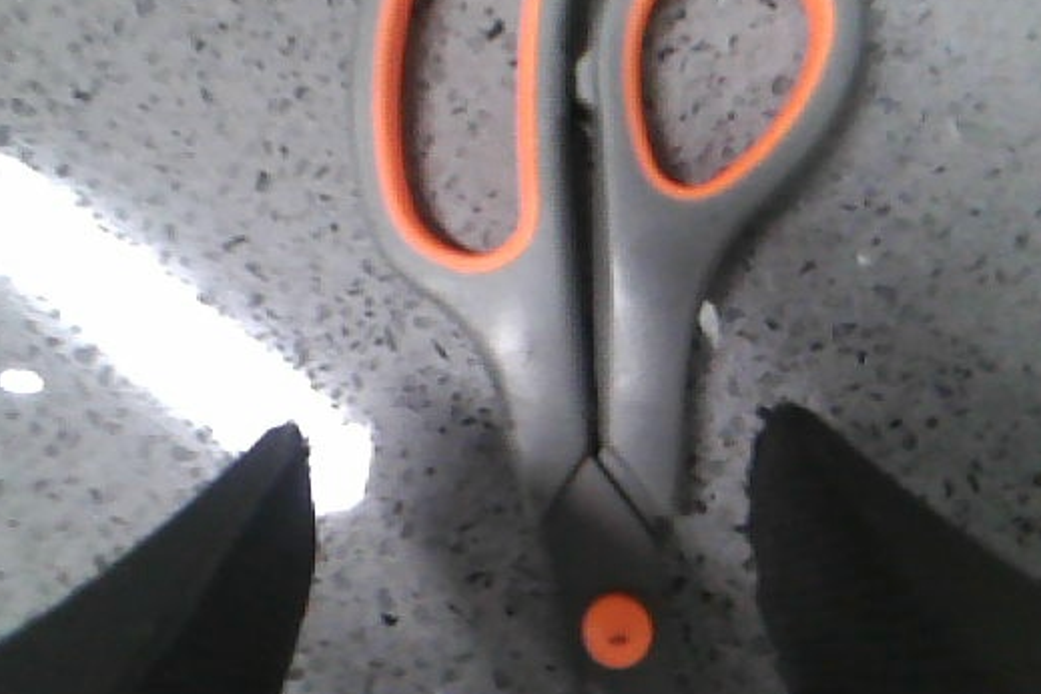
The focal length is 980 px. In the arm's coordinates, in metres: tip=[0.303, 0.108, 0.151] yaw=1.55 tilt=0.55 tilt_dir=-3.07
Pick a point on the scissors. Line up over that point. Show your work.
Scissors: pixel (580, 313)
Where the gripper would land: (556, 473)
Offset right in the image ≈ 0.005 m
Offset up in the image ≈ 0.023 m
Image right, in the arm's axes = (cos(yaw), sin(yaw)) = (cos(1.55), sin(1.55)) = (0.021, 1.000)
Image up, in the arm's axes = (-sin(yaw), cos(yaw)) = (-1.000, 0.021)
Move = offset right × image right + offset up × image up = 0.005 × (0.021, 1.000) + 0.023 × (-1.000, 0.021) = (-0.023, 0.005) m
Target = tip + move = (0.303, 0.108) + (-0.023, 0.005) = (0.280, 0.113) m
Length of the move = √((-0.023)² + 0.005²) = 0.024 m
Already lined up (within 0.02 m)? 0.024 ≥ 0.02, so no
